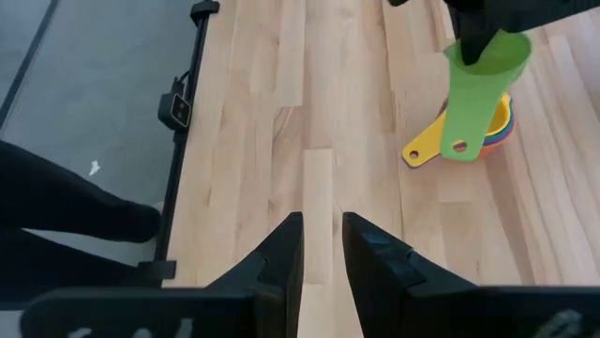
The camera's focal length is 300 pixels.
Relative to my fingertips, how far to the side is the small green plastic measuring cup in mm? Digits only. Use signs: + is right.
147
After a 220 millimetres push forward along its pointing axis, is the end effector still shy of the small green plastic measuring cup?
nope
